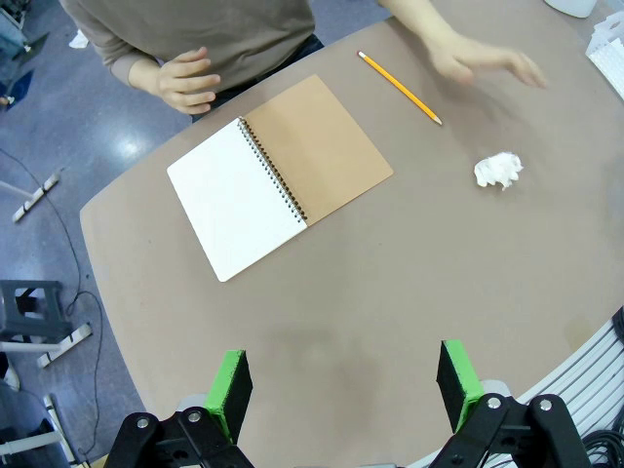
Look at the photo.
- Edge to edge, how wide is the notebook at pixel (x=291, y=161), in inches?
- 11.0 in
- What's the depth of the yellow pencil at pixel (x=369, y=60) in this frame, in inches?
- 19.5 in
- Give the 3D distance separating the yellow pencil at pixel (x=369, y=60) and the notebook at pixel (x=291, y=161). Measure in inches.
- 8.0 in
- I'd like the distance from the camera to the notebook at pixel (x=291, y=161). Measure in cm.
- 49.0 cm
